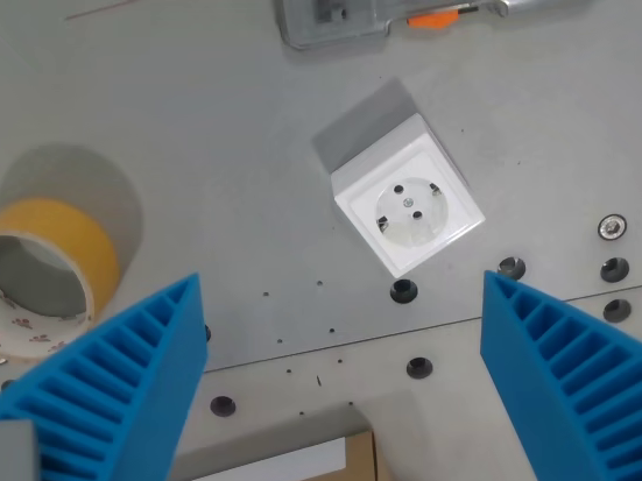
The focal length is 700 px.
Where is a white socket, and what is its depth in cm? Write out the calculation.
Location: (402, 192)
Opposite edges: (370, 146), (440, 249)
Size in pixels = sqrt((440 - 370)^2 + (249 - 146)^2) = 125 px
Real size ≈ 7.2 cm
Distance from the camera = focal length * real size / size in pixels = 700 * 7.2 / 125 = 40.3 cm
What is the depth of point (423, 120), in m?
0.410
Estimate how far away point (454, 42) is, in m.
0.393
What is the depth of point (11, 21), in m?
0.384
